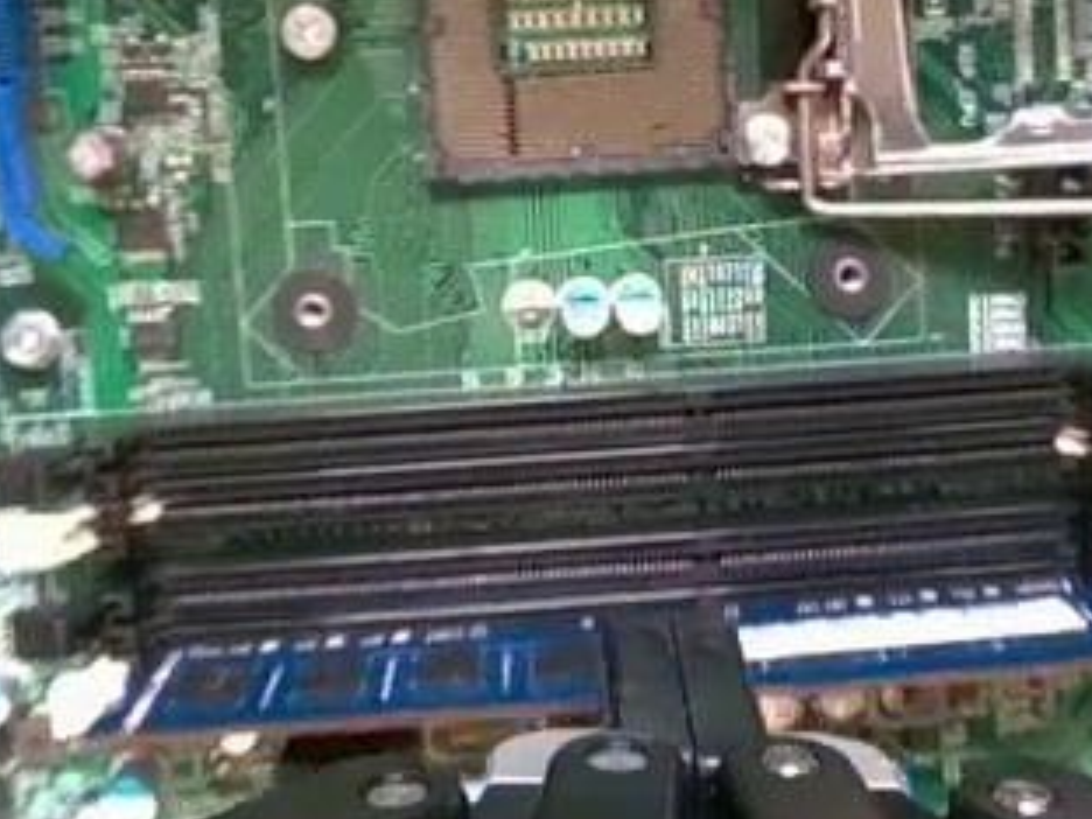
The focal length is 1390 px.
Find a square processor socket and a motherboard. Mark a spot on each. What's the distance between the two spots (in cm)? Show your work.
Square processor socket: at (575, 43), depth ≈ 19.0 cm
Motherboard: at (194, 33), depth ≈ 18.8 cm
Gap in the image plane ≈ 5.2 cm
Depth gap = 19.0 - 18.8 = 0.2 cm
Straight-line distance = sqrt(gap in the image plane^2 + depth gap^2) = sqrt(5.2^2 + 0.2^2) = 5.2 cm
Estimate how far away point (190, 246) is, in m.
0.19
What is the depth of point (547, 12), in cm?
18.9
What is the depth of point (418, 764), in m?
0.12
